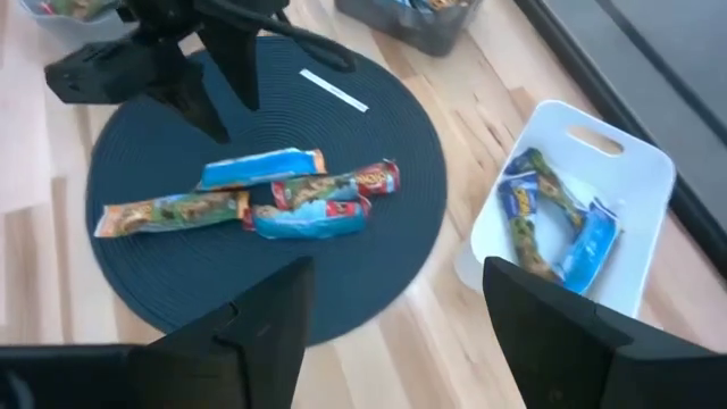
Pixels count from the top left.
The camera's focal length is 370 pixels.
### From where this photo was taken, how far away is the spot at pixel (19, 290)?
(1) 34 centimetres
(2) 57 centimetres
1

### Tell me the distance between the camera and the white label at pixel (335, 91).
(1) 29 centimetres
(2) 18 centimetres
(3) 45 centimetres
3

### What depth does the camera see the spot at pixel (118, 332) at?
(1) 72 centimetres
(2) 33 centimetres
2

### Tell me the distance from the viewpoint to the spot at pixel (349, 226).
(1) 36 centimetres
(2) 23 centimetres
1

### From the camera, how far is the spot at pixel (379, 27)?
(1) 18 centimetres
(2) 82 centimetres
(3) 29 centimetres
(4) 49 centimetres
4

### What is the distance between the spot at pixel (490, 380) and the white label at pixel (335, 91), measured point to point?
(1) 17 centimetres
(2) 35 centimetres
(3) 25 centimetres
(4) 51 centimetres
2

